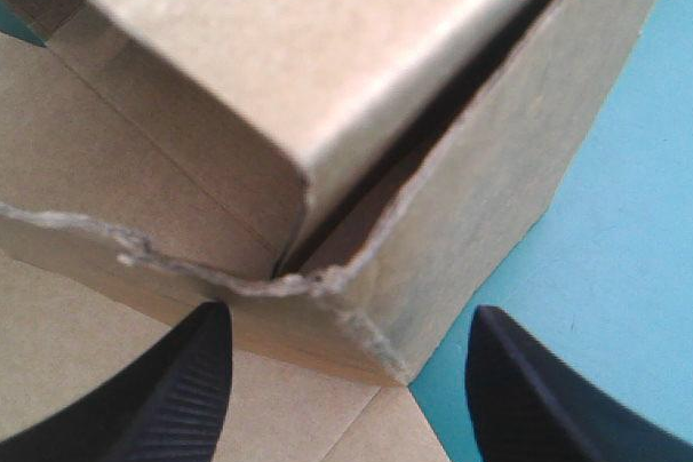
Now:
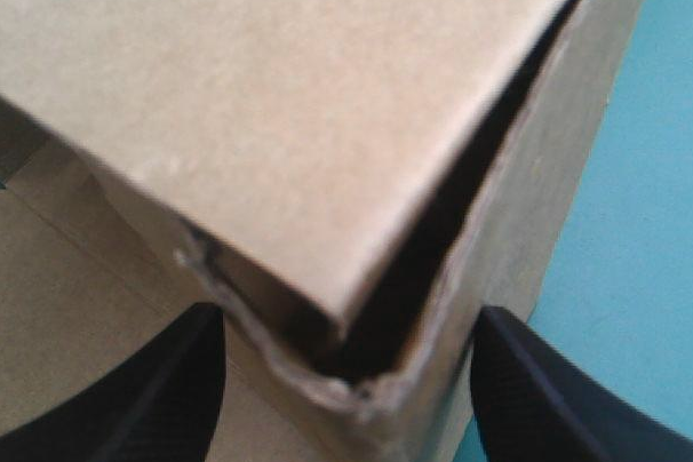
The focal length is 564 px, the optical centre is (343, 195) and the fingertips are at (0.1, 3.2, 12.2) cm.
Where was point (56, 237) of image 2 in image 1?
[95, 99]
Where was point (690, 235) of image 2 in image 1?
out of view
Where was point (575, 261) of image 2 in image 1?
[592, 174]
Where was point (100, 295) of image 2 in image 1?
[137, 158]
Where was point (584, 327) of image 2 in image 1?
[589, 235]
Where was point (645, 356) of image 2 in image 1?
[643, 267]
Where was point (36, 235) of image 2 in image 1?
[75, 95]
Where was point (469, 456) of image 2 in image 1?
[462, 334]
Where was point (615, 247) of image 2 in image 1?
[634, 164]
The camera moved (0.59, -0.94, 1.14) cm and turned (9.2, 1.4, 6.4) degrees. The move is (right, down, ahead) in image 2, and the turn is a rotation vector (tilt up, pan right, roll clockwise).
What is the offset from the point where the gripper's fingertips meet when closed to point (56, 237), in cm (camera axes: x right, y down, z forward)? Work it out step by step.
In image 1: (95, 99)
Lens distortion: small
Without the rotation = (95, 99) rotated by (-9.2, -1.4, -6.4) degrees = (77, 219)
Shift in x = 77 - 56 = 21 px
Pixels from centre = 77 - 343 = -266 px
Depth = (focal length * move right - pixels from centre * move ahead) / shift = (564 * 0.59 - (-266) * 1.14) / 21 = (332.76 - (-303.24)) / 21 = 636 / 21 = 30.3 cm
Right of the camera ~ -15.2 cm
Down from the camera ~ 2.2 cm
Offset = (right, down, depth) - fingertips = (-15.2, 2.2, 30.3) - (0.1, 3.2, 12.2) = (-15.3, -1.0, 18.1) cm
Between the fingers? no
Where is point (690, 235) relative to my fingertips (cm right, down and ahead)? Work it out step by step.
In image 1: out of view, so can't triangulate
Depth by eye ~ 24.3 cm
Right of the camera ~ 14.8 cm
Down from the camera ~ 1.7 cm
Offset = (right, down, depth) - fingertips = (14.8, 1.7, 24.3) - (0.1, 3.2, 12.2) = (14.7, -1.5, 12.1) cm
Between the fingers? no
